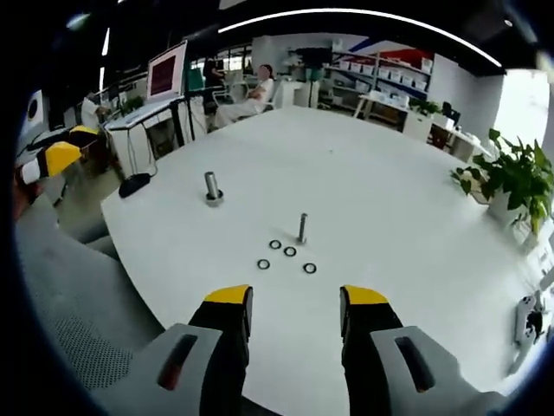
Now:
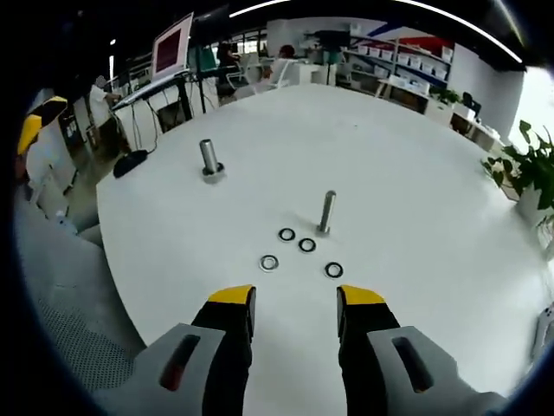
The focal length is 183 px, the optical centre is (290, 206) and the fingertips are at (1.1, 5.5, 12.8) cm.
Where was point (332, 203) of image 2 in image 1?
[306, 221]
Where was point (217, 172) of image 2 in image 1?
[218, 198]
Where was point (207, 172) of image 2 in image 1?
[209, 198]
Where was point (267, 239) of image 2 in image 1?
[260, 248]
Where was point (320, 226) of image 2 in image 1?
[299, 238]
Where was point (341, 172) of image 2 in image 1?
[323, 191]
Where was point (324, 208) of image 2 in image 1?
[300, 225]
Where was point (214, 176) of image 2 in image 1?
[215, 201]
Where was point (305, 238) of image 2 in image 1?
[288, 247]
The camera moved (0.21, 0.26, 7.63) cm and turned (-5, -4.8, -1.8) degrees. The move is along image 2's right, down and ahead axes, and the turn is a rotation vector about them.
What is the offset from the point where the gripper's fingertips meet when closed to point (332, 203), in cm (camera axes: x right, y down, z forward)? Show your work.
Match in image 1: (306, 221)
Lens distortion: too large to triangulate
Estimated depth ≈ 16.6 cm
Right of the camera = (x - centre x) × depth / focal length = (332 - 290) × 16.6 / 183 = 3.8 cm
Down from the camera = (y - centre y) × depth / focal length = (203 - 206) × 16.6 / 183 = -0.3 cm
From the fingertips = (right, down, depth) - fingertips = (3.8, -0.3, 16.6) - (1.1, 5.5, 12.8) = (2.7, -5.8, 3.8) cm
Would the fingertips close on that exact spot? no
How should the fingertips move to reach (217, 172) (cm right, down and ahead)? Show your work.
Match in image 1: (218, 198)
Lens distortion: small
With the camera's turn undone = (218, 198) rotated by (5, 4.8, 1.8) degrees = (235, 180)
Parallax in x = 235 - 217 = 18 px
Pixels from centre = 235 - 290 = -55 px
Depth = (focal length × move right - pixels from centre × move ahead) / parallax = (183 × 0.21 - (-55) × 7.63) / 18 = (38.43 - (-419.65)) / 18 = 458.08 / 18 = 25.4 cm
Right of the camera ≈ -10.8 cm
Down from the camera ≈ -4.9 cm
From the fingertips = (right, down, depth) - fingertips = (-10.8, -4.9, 25.4) - (1.1, 5.5, 12.8) = (-11.9, -10.4, 12.6) cm
Would the fingertips close on that exact spot? no
